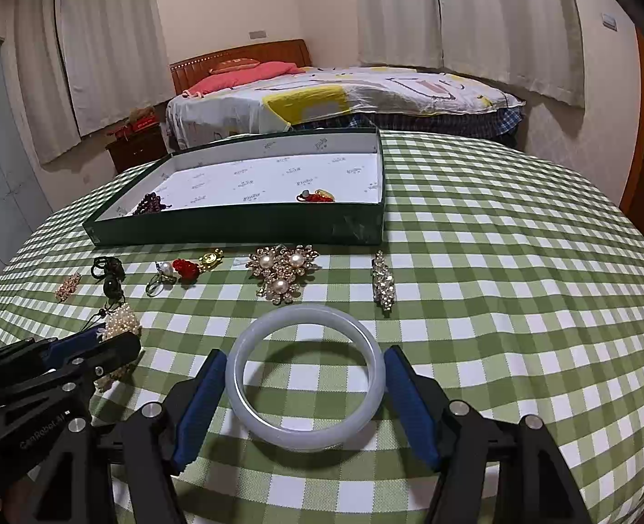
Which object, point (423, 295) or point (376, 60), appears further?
point (376, 60)

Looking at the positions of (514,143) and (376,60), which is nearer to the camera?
(514,143)

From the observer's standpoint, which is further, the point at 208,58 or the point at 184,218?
the point at 208,58

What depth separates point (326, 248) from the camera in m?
0.207

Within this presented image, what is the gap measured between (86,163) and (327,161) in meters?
2.594

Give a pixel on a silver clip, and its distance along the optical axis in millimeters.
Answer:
[383, 283], 166 millimeters

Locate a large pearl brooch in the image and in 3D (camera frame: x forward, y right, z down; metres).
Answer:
(283, 269), at (0.178, -0.025, 0.005)

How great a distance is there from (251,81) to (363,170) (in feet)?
6.602

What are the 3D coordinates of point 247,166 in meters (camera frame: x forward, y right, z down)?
(0.363, -0.101, -0.133)

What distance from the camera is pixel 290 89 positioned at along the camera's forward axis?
2.111ft

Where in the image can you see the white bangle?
[306, 373]

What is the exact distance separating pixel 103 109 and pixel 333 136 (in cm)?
241.9

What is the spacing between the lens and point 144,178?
1.118ft

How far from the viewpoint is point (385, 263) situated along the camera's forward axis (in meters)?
0.178

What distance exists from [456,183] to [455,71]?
1612 millimetres

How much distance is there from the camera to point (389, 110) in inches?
27.63

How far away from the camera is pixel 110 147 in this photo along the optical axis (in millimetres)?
1544

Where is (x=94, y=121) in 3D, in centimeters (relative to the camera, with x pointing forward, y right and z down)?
(150.8, -182.0, -121.4)

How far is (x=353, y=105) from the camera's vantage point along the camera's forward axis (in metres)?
0.630

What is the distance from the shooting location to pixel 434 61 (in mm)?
1329
